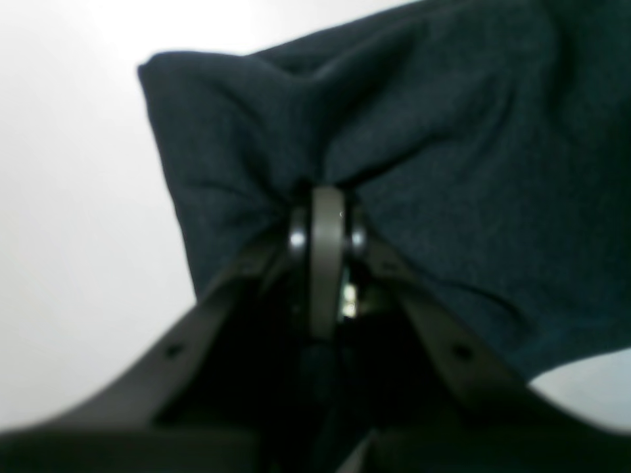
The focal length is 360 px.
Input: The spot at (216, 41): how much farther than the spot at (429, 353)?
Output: 2.0 inches
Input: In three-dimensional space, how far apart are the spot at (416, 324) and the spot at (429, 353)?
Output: 0.3 inches
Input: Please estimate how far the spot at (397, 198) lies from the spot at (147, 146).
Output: 3.4 inches
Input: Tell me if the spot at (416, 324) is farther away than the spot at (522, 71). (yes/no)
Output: no
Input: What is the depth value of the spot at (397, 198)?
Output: 5.2 inches
